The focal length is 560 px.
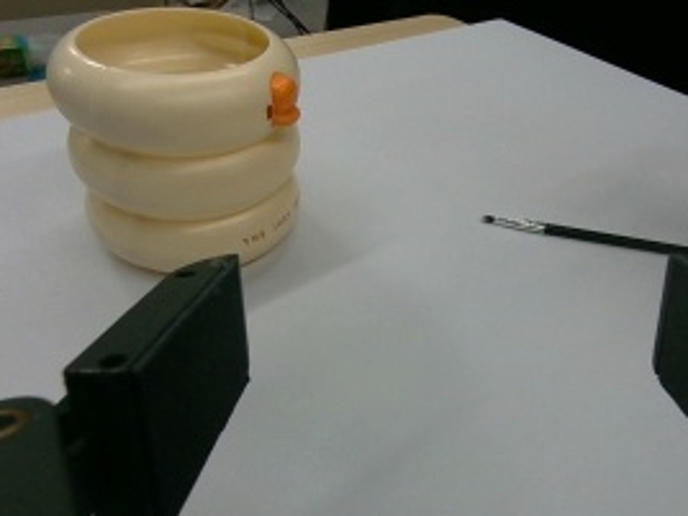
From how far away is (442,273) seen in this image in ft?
0.945

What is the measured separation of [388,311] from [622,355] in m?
0.112

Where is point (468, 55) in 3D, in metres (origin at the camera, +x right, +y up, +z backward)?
(0.123, 0.200, -0.536)

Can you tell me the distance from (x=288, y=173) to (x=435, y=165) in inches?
5.37

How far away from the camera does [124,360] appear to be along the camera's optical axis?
73 mm

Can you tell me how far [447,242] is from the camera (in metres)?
0.309

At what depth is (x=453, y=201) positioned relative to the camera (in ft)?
1.116

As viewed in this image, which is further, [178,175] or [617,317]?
[617,317]

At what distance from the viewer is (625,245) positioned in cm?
31.3

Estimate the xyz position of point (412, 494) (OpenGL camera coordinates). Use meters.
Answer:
(0.024, -0.084, -0.197)

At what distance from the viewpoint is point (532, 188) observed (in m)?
0.356

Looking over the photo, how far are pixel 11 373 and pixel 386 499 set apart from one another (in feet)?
0.494

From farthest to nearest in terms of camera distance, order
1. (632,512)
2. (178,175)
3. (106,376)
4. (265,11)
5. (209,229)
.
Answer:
(265,11) → (209,229) → (178,175) → (632,512) → (106,376)

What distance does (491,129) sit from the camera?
0.418m

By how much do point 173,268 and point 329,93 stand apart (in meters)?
0.237

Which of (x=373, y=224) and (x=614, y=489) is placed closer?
(x=614, y=489)

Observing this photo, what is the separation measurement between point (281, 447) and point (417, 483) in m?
0.051

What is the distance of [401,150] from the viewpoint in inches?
15.13

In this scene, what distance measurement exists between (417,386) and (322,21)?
1.837 m

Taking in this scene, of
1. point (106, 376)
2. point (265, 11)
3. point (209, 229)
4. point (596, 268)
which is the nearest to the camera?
point (106, 376)

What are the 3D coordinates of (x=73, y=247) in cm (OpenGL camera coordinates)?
(-13.1, 0.5, -28.9)

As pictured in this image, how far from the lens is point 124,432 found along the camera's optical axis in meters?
0.071

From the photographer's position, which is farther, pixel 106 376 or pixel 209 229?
pixel 209 229
